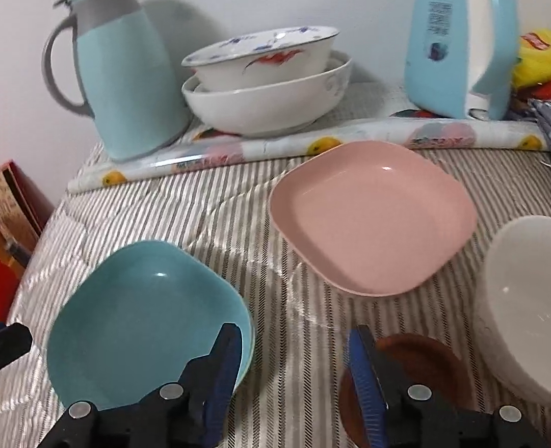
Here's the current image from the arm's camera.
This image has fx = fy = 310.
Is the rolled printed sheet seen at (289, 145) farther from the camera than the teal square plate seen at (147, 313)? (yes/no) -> yes
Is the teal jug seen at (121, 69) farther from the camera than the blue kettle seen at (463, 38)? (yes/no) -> yes
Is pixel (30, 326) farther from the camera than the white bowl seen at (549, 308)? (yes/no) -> yes
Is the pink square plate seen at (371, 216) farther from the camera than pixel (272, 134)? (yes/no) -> no
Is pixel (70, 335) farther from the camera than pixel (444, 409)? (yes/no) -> yes
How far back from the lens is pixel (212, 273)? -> 0.195 m
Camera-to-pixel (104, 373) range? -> 0.184 m
